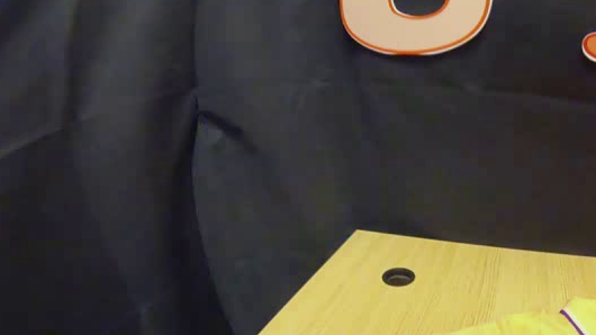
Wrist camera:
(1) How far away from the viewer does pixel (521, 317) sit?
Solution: 37.2 cm.
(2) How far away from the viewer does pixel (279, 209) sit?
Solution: 75.4 cm.
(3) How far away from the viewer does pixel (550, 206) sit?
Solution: 48.9 cm.
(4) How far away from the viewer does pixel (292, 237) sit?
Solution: 77.1 cm.
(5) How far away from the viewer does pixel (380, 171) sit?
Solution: 67.1 cm.
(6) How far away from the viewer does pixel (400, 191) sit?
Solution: 66.0 cm.
